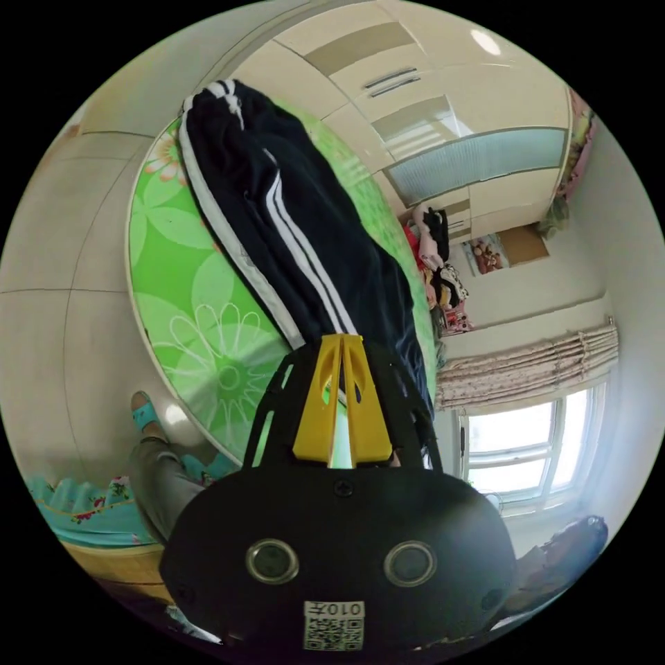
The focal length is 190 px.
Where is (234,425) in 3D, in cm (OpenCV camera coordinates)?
(-8.5, 7.3, 14.2)

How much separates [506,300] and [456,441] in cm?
200.9

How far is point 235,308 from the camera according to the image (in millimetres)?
164

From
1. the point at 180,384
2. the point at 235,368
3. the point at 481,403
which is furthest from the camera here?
the point at 481,403

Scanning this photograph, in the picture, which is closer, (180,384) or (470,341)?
(180,384)

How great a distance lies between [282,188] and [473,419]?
336.1 centimetres

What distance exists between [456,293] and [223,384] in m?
2.40

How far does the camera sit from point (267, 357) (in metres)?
0.18

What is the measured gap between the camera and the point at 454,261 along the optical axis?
231.4 cm

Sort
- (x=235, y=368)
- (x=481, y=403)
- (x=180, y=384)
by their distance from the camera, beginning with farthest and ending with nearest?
(x=481, y=403)
(x=235, y=368)
(x=180, y=384)

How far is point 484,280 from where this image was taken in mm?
2085

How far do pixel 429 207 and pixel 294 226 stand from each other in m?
1.80

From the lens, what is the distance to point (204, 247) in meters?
0.14

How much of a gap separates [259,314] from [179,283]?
0.08 m

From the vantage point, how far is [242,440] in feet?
0.47

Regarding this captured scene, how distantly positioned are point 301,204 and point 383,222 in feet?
2.03

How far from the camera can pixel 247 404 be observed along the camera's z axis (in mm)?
157

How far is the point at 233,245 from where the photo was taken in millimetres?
154

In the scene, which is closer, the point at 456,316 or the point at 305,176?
the point at 305,176

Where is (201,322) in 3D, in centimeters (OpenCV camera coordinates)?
(-10.8, -1.4, 13.7)

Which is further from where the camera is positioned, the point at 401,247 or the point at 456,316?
the point at 456,316

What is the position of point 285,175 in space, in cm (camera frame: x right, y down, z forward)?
(-6.0, -20.1, 18.4)

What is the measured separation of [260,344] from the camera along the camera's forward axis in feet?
0.59
